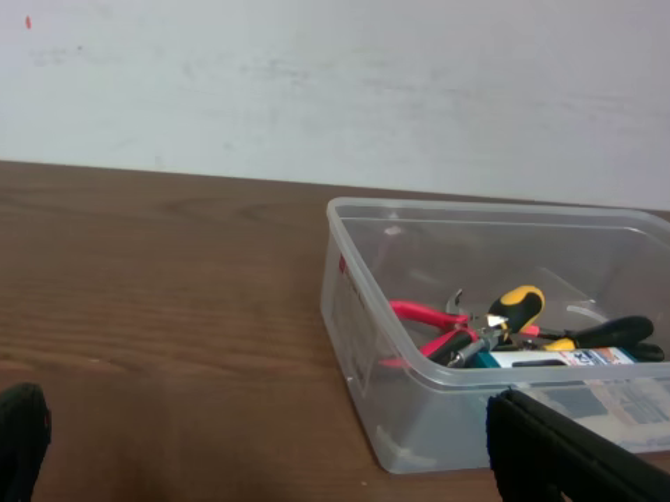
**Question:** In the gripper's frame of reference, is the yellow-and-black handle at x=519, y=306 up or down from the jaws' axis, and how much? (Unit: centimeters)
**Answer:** 12.2 centimeters down

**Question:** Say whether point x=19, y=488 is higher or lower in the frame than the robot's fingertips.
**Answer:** lower

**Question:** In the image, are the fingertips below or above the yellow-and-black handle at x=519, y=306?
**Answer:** below

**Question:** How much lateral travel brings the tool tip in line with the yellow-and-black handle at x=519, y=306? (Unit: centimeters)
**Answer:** 19.7 centimeters right

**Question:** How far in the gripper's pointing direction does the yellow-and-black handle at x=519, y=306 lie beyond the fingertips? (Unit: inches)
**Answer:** ~9.0 inches

